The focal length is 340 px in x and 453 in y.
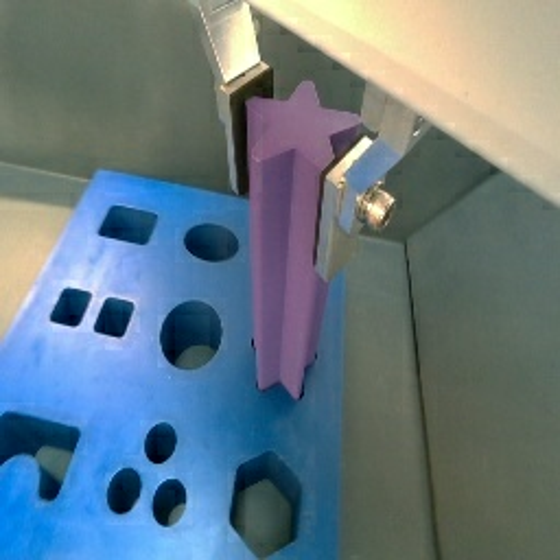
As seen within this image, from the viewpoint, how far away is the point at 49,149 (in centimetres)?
36.6

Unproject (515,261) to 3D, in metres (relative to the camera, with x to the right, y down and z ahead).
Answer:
(0.192, -0.011, 0.268)

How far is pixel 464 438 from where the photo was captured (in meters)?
0.247

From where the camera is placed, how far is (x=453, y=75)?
0.214 ft

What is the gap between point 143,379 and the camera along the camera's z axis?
0.734ft

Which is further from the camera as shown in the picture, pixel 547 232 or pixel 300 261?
pixel 547 232

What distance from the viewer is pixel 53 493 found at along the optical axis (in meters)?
0.203

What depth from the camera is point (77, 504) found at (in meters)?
0.187

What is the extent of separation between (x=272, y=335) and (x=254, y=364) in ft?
0.178

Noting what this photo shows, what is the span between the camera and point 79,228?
0.915ft

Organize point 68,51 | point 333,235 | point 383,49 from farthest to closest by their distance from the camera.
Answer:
point 68,51
point 333,235
point 383,49

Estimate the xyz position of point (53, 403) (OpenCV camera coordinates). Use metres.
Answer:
(-0.138, 0.058, 0.212)

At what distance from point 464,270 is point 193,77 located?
0.915 ft

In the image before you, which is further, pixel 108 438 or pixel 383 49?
pixel 108 438

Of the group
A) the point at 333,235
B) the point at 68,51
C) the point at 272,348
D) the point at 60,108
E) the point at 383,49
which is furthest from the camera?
the point at 60,108

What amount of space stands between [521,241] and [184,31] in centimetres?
31.3

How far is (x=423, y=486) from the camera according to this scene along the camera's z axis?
0.837 feet

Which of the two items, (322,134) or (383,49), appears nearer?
(383,49)

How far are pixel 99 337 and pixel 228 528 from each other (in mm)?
129

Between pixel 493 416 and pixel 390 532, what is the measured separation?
95mm

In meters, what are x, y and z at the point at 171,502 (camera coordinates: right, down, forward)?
(-0.063, 0.103, 0.210)

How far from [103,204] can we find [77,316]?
7.7 centimetres

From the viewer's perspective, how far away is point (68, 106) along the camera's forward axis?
1.116ft
